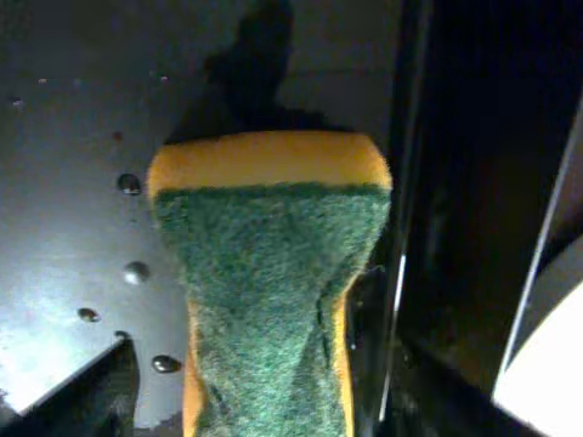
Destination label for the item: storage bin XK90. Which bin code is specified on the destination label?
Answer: XK90
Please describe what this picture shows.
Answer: The picture shows a yellow-orange sponge with a dark green scouring side resting on a dark, shiny surface dotted with droplets, with blurred dark shapes at the lower edge and a white object at the right.
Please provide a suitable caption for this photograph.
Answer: A two-toned cleaning sponge lies on a wet, dark surface.
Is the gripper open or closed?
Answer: The gripper appears to be open.
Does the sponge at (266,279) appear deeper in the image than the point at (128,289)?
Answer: No
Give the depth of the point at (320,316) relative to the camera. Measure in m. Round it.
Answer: Approximately 0.10 m
